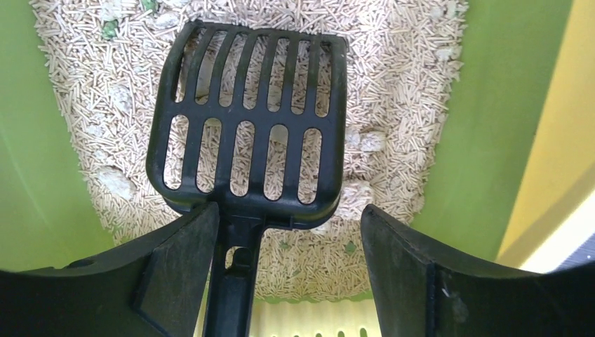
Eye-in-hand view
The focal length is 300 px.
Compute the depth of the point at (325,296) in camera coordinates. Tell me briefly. Maybe 245 mm.
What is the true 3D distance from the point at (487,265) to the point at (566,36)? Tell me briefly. My estimate is 100 mm.
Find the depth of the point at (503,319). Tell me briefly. Close to 53 mm.
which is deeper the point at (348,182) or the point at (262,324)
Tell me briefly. That's the point at (348,182).
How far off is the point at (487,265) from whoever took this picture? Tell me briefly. Looks like 75 mm.
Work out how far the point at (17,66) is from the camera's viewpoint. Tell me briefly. I'd say 160 mm.
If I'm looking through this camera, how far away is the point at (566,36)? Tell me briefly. Looks like 114 mm.
